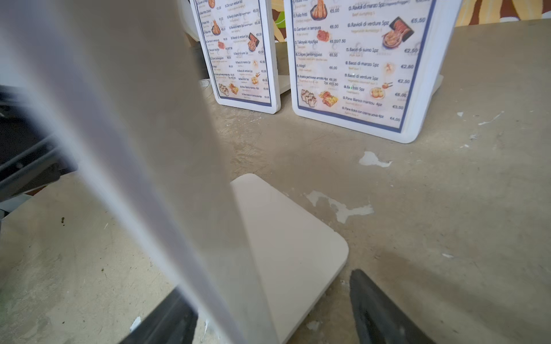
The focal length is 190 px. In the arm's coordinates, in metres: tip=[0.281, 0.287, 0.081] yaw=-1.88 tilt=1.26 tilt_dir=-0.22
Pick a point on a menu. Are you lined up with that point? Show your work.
Menu: pixel (358, 41)
Spot straight below the gripper: (300, 312)
Offset right in the picture ≈ 0.093 m
Offset up in the picture ≈ 0.190 m
Picture right, in the arm's axes = (cos(yaw), sin(yaw)) = (cos(-1.88), sin(-1.88)) = (-0.304, -0.953)
Picture up, in the arm's axes = (-sin(yaw), cos(yaw)) = (0.953, -0.304)
Move = offset right × picture right + offset up × picture up = 0.093 × (-0.304, -0.953) + 0.190 × (0.953, -0.304) = (0.153, -0.146) m
Target = tip + move = (0.281, 0.287) + (0.153, -0.146) = (0.434, 0.141) m
Distance to move = √(0.153² + (-0.146)²) = 0.211 m
Lined up (within 0.02 m)? 0.211 ≥ 0.02, so no
